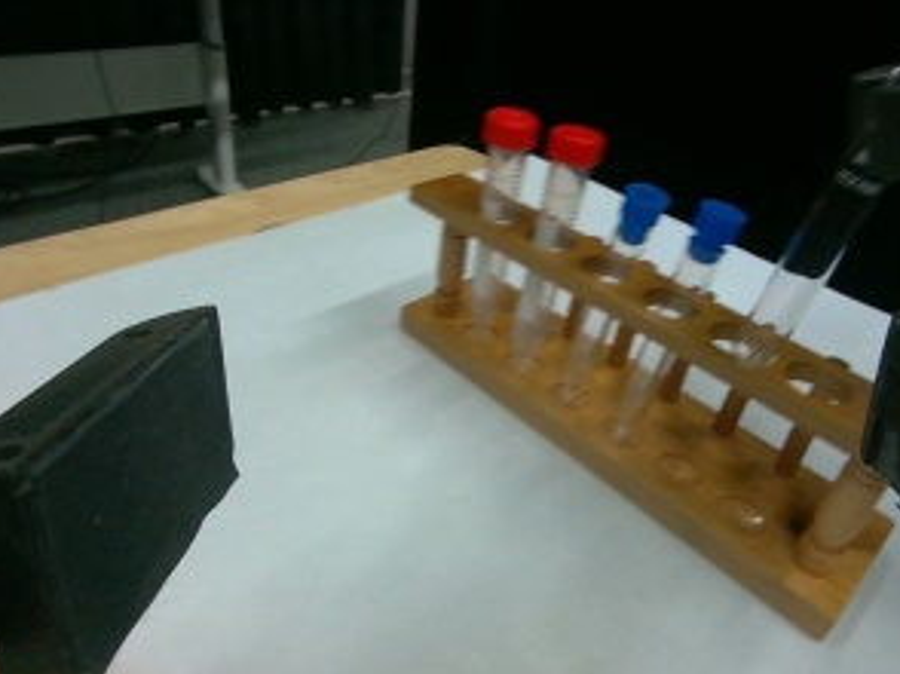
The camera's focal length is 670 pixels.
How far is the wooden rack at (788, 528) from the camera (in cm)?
28.6
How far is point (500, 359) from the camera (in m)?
0.330
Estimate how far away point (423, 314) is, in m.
0.354
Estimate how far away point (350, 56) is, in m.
2.399
